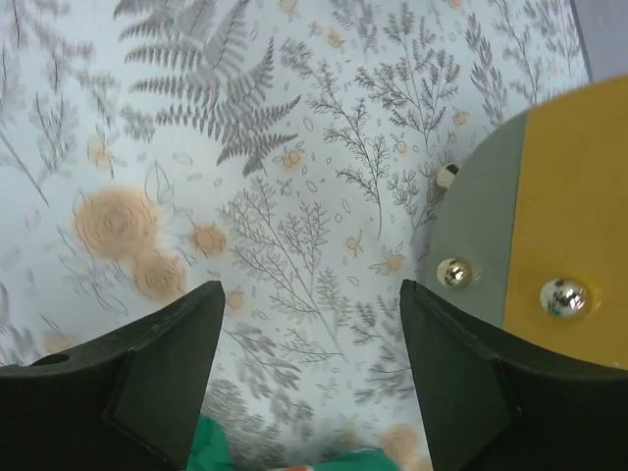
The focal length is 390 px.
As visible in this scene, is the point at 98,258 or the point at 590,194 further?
the point at 98,258

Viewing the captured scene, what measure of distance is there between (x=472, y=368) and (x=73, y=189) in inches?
9.16

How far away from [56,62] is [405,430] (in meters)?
0.363

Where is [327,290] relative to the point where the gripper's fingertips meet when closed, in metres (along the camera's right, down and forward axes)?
(0.011, 0.019, 0.142)

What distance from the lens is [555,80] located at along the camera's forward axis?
381 millimetres

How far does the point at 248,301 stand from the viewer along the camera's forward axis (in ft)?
0.879

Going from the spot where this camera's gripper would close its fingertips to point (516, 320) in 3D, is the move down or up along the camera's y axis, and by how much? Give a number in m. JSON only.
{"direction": "down", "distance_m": 0.027}

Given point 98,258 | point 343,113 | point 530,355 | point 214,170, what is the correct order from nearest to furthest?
point 530,355 < point 98,258 < point 214,170 < point 343,113

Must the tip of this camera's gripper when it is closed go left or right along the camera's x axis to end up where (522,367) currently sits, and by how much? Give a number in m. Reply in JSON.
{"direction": "right", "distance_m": 0.037}

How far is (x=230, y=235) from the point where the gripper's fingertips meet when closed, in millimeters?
127

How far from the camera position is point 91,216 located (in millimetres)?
228

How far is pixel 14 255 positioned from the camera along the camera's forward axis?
0.214 m

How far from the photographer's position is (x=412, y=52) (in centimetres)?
31.2

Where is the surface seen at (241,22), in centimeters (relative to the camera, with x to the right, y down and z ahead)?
(-4.9, -14.7, 25.8)

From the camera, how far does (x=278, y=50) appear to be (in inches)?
10.56

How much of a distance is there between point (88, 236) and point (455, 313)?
214 mm

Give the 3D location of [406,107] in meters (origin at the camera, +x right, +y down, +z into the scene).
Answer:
(0.075, -0.108, 0.312)

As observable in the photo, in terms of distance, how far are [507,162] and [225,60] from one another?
19.3 centimetres

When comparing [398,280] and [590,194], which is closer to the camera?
[590,194]

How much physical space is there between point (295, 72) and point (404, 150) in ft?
0.348

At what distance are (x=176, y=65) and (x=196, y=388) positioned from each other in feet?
0.679

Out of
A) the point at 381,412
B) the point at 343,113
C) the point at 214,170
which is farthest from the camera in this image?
the point at 381,412

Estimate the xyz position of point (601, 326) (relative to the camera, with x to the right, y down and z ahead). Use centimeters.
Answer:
(14.0, 4.2, 18.6)

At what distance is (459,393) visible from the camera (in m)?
0.088

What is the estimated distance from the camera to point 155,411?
88mm

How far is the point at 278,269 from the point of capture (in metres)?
0.275

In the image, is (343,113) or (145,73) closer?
(145,73)
